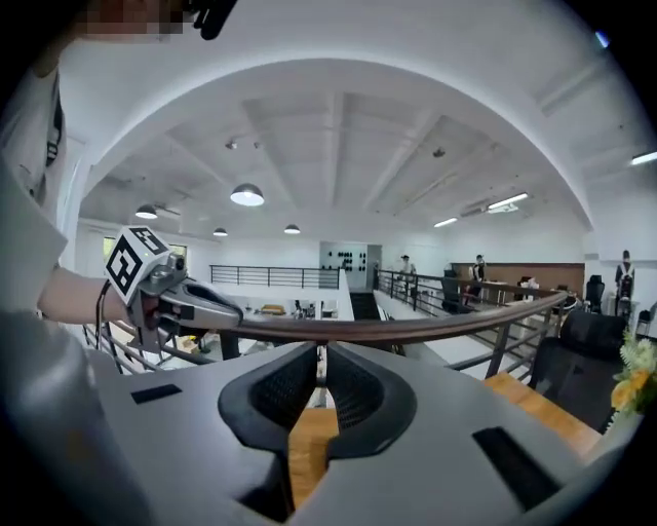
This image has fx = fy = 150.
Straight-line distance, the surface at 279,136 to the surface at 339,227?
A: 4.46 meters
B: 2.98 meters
A
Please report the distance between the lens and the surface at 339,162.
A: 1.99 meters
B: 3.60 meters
B
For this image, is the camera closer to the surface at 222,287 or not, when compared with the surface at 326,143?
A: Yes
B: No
B
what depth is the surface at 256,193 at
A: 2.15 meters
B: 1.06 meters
A
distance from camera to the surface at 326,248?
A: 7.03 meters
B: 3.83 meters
A
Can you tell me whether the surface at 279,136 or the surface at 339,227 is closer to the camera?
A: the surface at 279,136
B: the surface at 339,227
A
